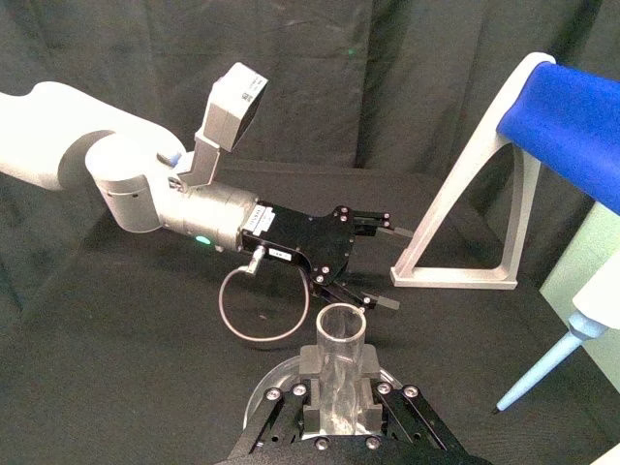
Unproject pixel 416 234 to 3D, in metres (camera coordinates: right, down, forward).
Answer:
(0.127, 0.002, 0.453)

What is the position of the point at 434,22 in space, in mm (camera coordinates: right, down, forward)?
(213, -358, 642)

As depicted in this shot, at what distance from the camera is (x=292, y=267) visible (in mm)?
488

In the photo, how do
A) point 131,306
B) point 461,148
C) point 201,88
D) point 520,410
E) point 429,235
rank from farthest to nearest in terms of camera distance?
point 461,148 > point 201,88 > point 429,235 > point 131,306 > point 520,410

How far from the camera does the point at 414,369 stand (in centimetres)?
38.5

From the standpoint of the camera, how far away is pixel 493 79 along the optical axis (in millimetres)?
681

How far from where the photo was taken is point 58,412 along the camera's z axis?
0.308 metres

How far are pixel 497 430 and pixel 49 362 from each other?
40.7cm

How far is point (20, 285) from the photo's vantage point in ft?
3.372

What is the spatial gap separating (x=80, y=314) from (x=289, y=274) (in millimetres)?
231

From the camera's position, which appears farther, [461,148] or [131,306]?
[461,148]

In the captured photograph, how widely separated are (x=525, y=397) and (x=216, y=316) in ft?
1.051

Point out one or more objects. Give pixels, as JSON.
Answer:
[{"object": "green light", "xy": [202, 240]}, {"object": "looped cord", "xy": [221, 305]}]

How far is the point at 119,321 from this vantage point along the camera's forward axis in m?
0.391

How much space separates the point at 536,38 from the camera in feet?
2.095

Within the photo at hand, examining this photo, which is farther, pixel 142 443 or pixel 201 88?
pixel 201 88

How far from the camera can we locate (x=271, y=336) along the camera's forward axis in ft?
1.293

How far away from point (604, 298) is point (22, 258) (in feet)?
3.867
